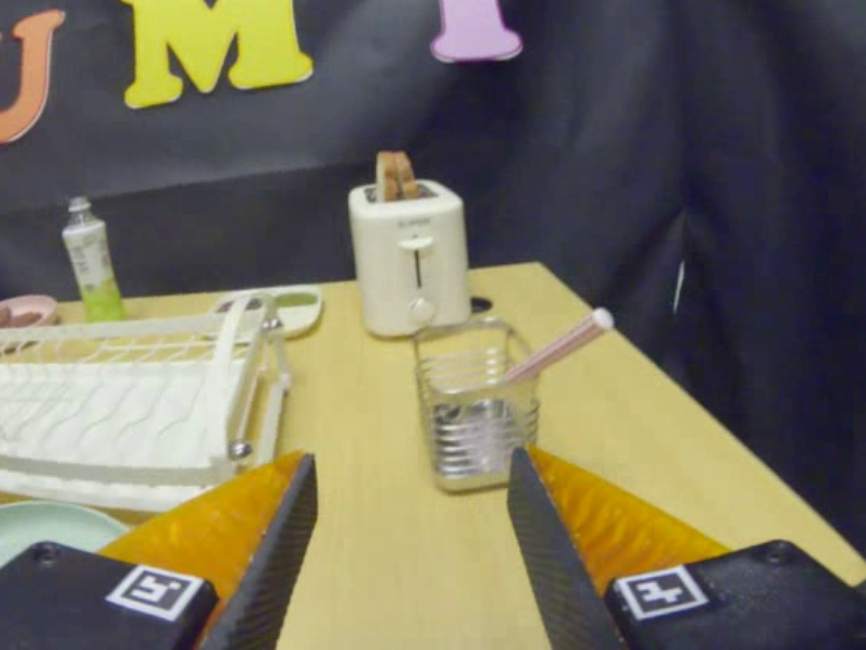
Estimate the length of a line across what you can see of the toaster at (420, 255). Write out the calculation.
Actual span ≈ 12.0 cm
Endpoints: (356, 263), (465, 251)
Apparent span = √((465 − 356)² + (263 − 251)²) = 110 px
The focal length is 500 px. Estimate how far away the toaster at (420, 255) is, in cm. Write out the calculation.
Distance from the camera = focal length × actual span / apparent span = 500 × 12.0 / 110 = 54.5 cm
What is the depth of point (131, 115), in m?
0.725
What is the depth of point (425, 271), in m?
0.537
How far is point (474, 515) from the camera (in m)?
0.278
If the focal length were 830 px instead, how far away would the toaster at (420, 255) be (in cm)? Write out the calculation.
Distance from the camera = focal length × actual span / apparent span = 830 × 12.0 / 110 = 90.5 cm
